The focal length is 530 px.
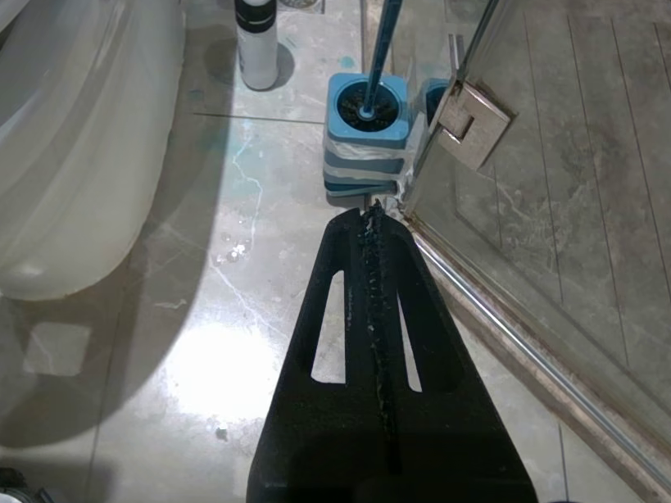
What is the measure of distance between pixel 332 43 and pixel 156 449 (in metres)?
0.697

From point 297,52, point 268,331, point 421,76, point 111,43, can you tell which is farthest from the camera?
point 297,52

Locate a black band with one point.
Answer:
(256, 24)

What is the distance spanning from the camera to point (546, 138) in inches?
18.71

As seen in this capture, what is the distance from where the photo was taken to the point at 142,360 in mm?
688

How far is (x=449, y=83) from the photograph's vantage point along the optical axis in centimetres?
50.6

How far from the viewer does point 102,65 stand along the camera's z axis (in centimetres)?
46.6

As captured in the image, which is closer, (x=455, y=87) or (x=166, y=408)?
(x=455, y=87)

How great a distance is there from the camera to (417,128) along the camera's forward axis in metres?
0.622

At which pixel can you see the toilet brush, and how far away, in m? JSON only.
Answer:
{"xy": [389, 15], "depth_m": 0.534}

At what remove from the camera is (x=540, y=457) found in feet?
2.276

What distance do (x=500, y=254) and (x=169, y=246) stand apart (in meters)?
0.446

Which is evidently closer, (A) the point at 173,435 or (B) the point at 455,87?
(B) the point at 455,87

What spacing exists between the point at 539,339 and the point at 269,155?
0.468 m

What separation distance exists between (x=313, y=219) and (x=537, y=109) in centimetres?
39.8

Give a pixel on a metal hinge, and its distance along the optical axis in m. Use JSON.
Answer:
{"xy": [463, 123], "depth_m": 0.517}

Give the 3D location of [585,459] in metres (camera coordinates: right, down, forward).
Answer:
(0.321, 0.268, 0.697)

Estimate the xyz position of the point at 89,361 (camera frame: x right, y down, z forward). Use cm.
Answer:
(-31.8, 14.3, 67.9)

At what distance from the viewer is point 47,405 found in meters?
0.652

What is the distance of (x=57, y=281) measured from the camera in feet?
2.158
